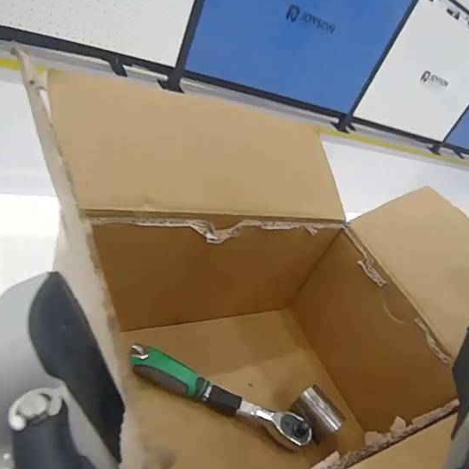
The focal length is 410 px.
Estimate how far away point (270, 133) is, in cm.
45.0
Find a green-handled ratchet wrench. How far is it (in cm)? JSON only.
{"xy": [194, 385], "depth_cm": 39.3}
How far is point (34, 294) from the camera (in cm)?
9.0
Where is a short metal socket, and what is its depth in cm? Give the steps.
Pixel: (322, 413)
Endpoints: (301, 393), (336, 434)
Apparent span = √((336 - 301)² + (434 - 393)²) = 54 px
Real span ≈ 5.5 cm
Depth = focal length × real span / apparent span = 410 × 5.5 / 54 = 41.8 cm
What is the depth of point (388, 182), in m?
2.812
